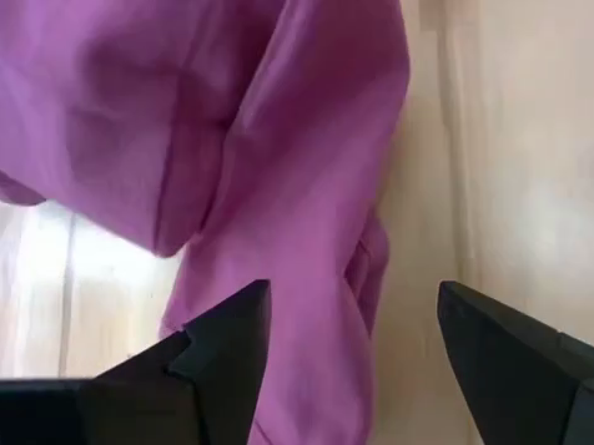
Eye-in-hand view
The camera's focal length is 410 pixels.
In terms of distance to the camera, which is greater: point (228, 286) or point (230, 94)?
Point (228, 286) is deeper.
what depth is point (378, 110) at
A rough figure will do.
Its depth is about 168 millimeters.
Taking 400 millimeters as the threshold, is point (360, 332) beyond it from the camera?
No.
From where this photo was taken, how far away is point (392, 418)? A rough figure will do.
Looks like 188 millimeters.
